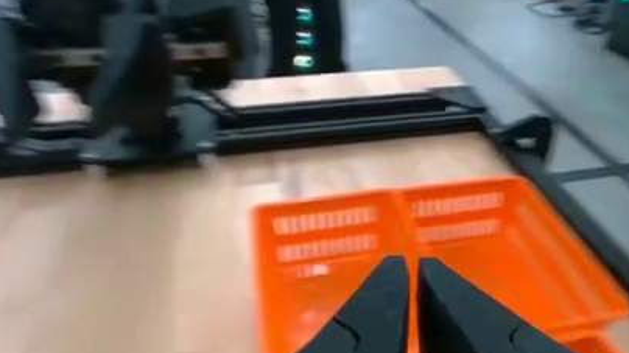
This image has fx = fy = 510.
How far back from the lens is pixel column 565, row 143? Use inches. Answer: Close to 86.2 inches.
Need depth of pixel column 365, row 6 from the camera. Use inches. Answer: 153.3 inches from the camera.
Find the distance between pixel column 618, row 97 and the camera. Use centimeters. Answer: Close to 259.4 centimeters.
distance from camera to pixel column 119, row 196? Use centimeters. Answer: Somewhere near 49.2 centimeters.
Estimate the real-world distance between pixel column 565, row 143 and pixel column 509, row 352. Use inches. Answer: Approximately 94.8 inches.
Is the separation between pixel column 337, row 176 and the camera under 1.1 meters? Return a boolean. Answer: True
